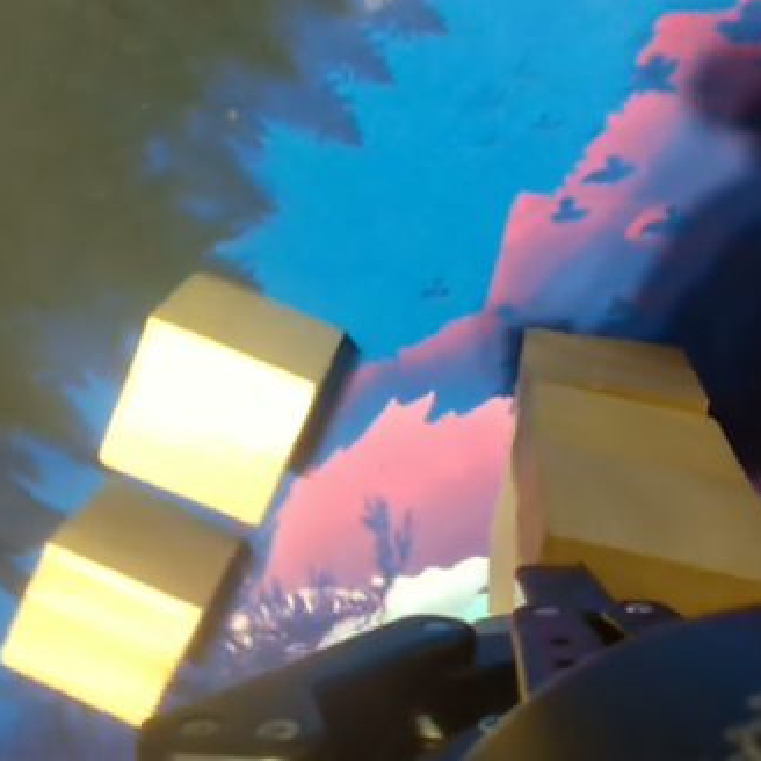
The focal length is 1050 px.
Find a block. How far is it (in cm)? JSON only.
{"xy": [233, 363], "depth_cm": 34.5}
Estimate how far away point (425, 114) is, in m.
0.371
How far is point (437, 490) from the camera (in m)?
0.414
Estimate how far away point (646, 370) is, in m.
0.357
